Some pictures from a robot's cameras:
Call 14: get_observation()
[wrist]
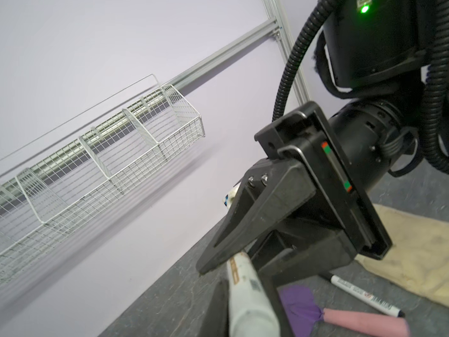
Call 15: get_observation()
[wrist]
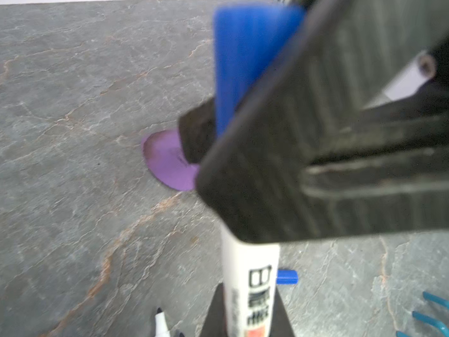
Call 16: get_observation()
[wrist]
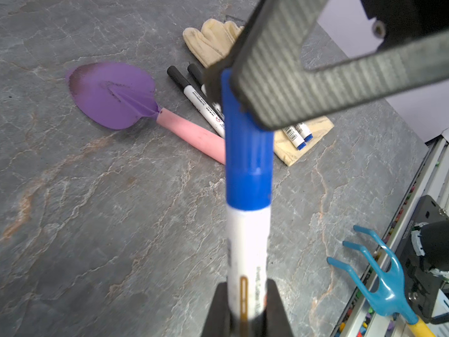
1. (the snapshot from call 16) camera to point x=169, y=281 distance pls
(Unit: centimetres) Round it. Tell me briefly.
20 cm, roughly.
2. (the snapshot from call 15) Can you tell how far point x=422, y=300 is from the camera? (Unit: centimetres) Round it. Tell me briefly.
Maybe 24 cm.
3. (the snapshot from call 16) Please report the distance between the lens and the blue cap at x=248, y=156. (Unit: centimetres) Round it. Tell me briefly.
Close to 5 cm.
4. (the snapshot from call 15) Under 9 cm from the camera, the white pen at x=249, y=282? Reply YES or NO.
YES
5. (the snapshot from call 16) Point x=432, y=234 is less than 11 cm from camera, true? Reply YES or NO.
NO
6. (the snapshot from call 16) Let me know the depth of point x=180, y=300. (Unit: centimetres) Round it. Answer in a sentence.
The camera is 19 cm from point x=180, y=300.
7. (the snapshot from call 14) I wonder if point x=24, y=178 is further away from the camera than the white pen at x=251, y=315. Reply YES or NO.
YES
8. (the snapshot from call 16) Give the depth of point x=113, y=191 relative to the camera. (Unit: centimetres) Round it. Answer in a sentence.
It's roughly 22 cm from the lens.
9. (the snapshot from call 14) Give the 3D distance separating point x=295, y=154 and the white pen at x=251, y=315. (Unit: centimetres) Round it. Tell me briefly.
About 8 cm, straight-line.
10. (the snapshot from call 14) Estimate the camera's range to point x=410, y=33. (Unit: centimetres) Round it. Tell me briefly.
About 12 cm from the camera.
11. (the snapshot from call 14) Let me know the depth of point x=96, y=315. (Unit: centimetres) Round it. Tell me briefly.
58 cm.
